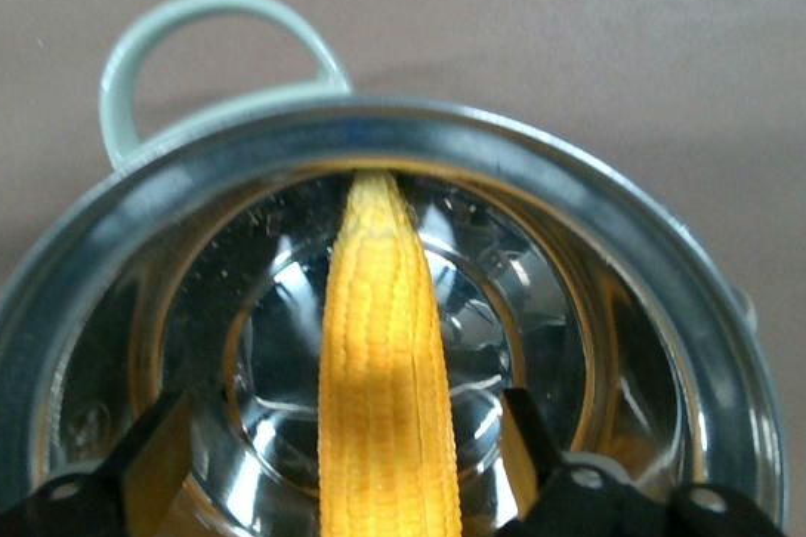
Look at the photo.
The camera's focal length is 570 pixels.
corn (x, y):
(385, 354)
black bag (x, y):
not visible
